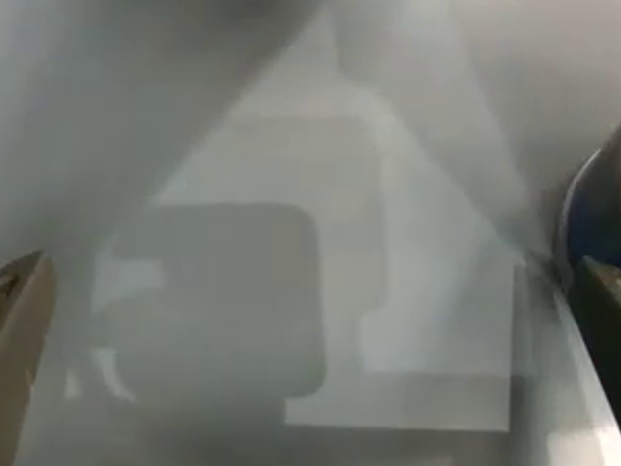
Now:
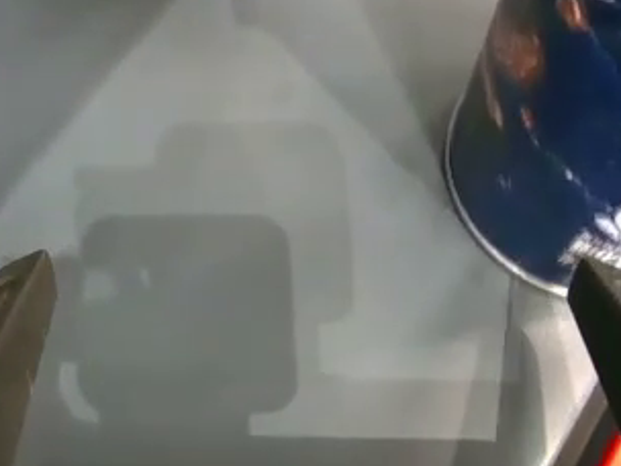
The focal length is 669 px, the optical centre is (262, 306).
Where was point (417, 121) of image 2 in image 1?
[528, 194]
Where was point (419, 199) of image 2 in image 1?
[527, 278]
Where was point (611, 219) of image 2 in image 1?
out of view
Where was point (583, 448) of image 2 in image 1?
out of view
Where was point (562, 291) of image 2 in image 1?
out of view
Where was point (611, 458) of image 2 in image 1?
out of view
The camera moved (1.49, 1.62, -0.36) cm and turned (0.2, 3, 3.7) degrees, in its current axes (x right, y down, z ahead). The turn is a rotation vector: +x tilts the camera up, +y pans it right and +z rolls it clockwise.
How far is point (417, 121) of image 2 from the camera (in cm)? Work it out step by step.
Match in image 1: (528, 194)
Lens distortion: small
Corrected for the turn = (528, 194) rotated by (-0.2, -3, -3.7) degrees = (481, 183)
Disparity in x = 481 - 417 = 64 px
Pixels from centre = 481 - 262 = 219 px
Depth = (focal length * move right - pixels from centre * move ahead) / disparity = (669 * 1.49 - 219 * (-0.36)) / 64 = (996.81 - (-78.84)) / 64 = 1075.65 / 64 = 16.8 cm
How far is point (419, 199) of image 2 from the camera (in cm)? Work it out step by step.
Match in image 1: (527, 278)
Lens distortion: small
Corrected for the turn = (527, 278) rotated by (-0.2, -3, -3.7) degrees = (485, 265)
Disparity in x = 485 - 419 = 66 px
Pixels from centre = 485 - 262 = 223 px
Depth = (focal length * move right - pixels from centre * move ahead) / disparity = (669 * 1.49 - 223 * (-0.36)) / 66 = (996.81 - (-80.28)) / 66 = 1077.09 / 66 = 16.3 cm
